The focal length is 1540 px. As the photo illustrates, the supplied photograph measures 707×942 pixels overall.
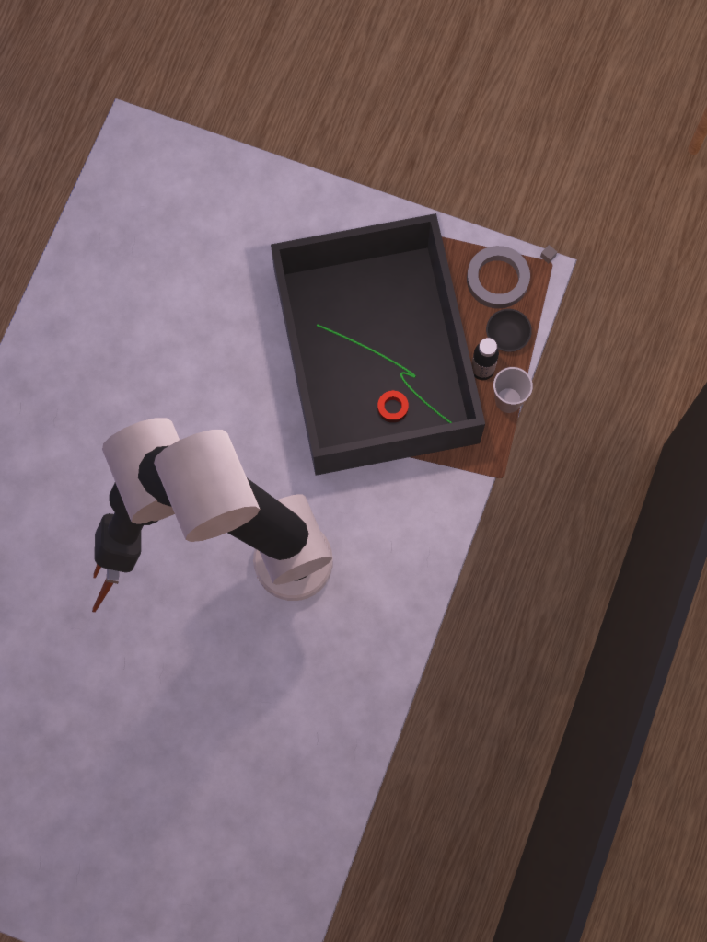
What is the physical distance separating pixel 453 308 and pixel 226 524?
826 millimetres

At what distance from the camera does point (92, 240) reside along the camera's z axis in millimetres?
2868

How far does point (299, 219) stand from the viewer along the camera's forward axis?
2.878 meters

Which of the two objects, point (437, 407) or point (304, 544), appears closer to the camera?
point (304, 544)

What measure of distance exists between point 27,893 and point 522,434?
5.396 feet

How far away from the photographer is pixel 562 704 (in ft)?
11.447

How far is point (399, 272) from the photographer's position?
2.844 metres

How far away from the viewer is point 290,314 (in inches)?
106.26

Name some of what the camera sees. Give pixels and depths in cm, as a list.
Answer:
- cup (512, 388): 278.2 cm

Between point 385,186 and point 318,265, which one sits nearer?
point 318,265

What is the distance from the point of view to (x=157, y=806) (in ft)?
8.523

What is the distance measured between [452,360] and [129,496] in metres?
0.866

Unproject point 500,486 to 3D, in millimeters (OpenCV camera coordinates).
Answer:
(345, 36, 3623)

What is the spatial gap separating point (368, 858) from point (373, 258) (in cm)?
136.2

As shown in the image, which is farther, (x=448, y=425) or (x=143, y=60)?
(x=143, y=60)

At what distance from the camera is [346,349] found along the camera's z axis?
9.205 feet

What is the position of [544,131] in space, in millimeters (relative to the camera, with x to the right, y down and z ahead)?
(478, -851, 3863)

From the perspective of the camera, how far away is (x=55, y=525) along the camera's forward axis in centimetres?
272.5
